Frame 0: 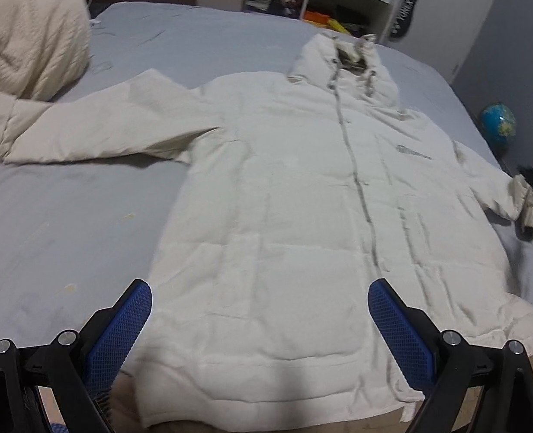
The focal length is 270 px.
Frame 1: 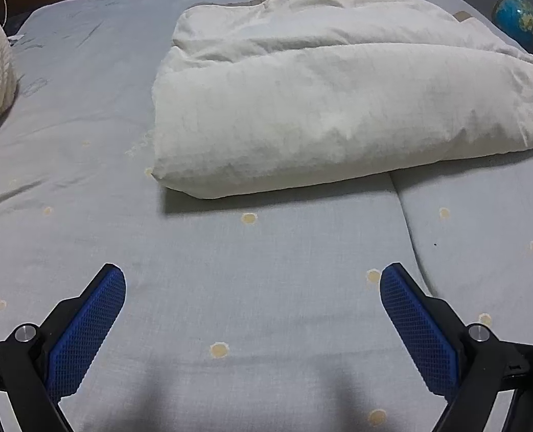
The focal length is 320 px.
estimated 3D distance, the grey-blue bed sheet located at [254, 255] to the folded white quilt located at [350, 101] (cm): 15
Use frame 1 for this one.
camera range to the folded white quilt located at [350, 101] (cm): 24
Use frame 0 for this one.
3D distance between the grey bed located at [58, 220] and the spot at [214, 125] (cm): 24
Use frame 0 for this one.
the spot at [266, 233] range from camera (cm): 27
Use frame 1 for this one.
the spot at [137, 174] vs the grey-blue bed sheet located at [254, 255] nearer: grey-blue bed sheet located at [254, 255]
